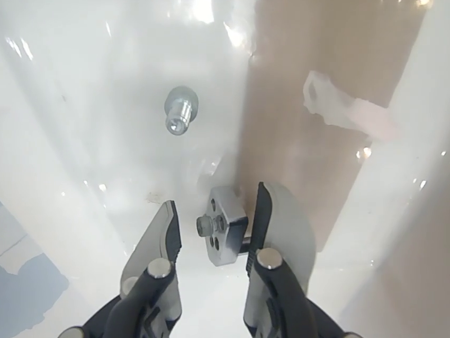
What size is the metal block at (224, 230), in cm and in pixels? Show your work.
Real span ~ 3.5 cm
Opposite edges: (209, 193), (236, 258)
Span in the image = sqrt((236 - 209)**2 + (258 - 193)**2) = 70 px
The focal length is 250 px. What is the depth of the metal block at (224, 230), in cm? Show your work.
Depth = focal length * real span / span in the image = 250 * 3.5 / 70 = 12.5 cm
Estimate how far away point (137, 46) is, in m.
0.086
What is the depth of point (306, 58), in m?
0.090
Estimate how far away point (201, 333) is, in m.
0.261
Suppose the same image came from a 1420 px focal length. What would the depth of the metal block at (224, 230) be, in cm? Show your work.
Depth = focal length * real span / span in the image = 1420 * 3.5 / 70 = 71.0 cm
